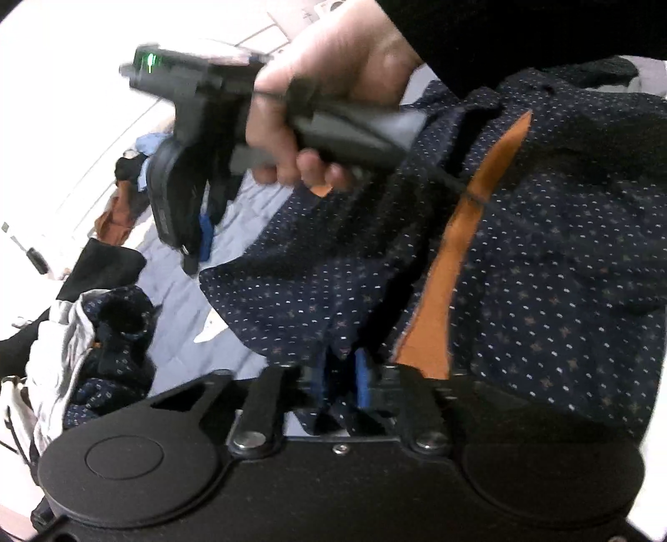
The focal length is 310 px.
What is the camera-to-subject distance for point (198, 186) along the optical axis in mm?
173

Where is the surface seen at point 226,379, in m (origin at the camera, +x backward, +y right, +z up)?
(-0.090, -0.037, -0.033)

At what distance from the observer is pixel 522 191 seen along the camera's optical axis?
7.04 inches

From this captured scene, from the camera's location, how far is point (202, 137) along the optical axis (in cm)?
15.2

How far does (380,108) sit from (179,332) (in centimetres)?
29.9

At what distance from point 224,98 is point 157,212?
80 mm

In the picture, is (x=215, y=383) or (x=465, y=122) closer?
(x=215, y=383)

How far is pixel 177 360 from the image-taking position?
280 mm

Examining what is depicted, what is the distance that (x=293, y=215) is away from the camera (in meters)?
0.310

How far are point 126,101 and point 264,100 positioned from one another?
5.774 feet

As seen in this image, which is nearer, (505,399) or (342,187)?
(505,399)

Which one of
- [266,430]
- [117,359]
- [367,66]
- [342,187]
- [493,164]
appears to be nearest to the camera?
[266,430]

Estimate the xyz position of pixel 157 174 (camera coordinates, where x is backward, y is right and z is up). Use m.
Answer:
(-0.150, -0.106, 0.058)

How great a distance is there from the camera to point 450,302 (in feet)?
0.557

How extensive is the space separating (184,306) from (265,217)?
150mm

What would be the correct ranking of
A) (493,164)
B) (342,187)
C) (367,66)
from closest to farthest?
1. (367,66)
2. (342,187)
3. (493,164)

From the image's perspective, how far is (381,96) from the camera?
0.487 ft

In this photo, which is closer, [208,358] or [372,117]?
[372,117]

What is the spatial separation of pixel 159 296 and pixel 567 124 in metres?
0.513

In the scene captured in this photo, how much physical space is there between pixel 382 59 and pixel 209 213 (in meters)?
0.158

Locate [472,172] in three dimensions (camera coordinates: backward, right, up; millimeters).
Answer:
(-234, 109, 85)

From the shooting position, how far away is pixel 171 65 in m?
0.121

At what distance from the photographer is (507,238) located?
171 mm
